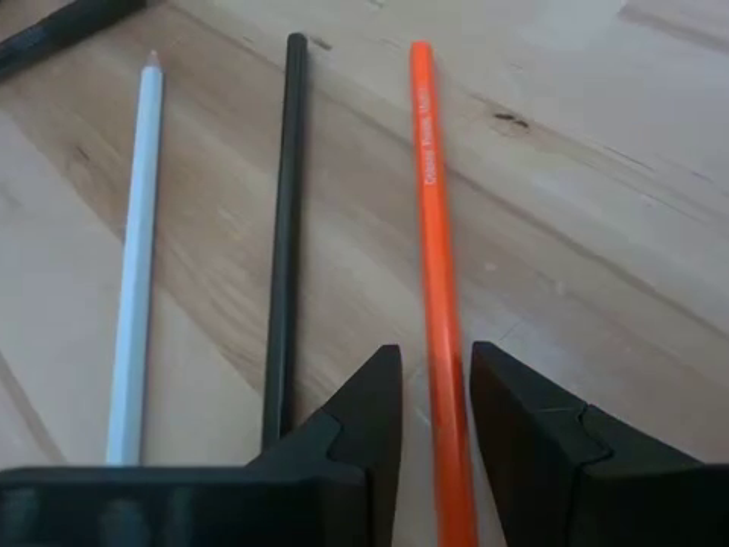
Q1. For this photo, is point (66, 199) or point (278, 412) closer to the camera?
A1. Point (278, 412).

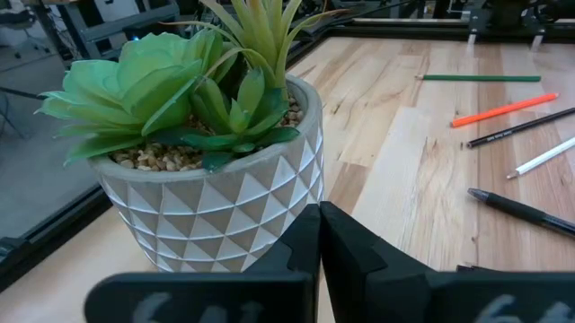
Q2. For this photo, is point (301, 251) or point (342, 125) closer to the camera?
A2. Point (301, 251).

